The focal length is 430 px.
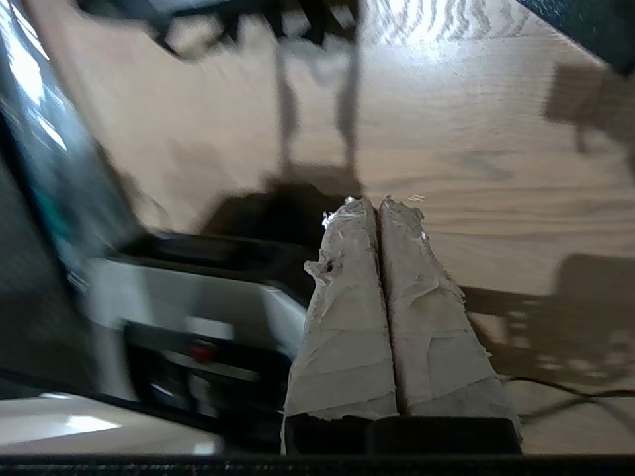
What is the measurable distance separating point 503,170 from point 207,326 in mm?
412

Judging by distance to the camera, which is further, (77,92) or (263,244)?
(77,92)

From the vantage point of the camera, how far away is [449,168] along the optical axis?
0.557m

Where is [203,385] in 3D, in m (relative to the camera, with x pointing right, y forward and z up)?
(-0.150, 0.574, -0.196)

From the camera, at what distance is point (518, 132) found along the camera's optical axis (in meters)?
0.504

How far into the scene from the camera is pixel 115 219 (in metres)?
0.837

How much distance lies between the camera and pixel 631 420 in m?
0.654

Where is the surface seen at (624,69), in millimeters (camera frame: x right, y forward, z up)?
(237, 316, 130)

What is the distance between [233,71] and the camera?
0.605 meters

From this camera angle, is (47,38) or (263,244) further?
(47,38)

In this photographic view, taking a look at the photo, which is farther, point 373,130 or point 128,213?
point 128,213

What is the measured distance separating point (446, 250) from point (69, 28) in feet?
2.192

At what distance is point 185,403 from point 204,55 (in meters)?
0.492

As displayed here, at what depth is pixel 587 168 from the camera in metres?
0.494

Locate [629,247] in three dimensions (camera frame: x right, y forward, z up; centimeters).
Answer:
(39.7, 52.1, -1.2)

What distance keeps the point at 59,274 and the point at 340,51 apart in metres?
0.687

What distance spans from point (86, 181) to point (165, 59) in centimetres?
29.8

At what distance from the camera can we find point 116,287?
0.521 meters

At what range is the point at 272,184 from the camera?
675mm

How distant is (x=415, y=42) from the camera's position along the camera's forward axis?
1.638ft

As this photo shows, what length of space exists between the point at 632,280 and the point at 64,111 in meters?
0.910
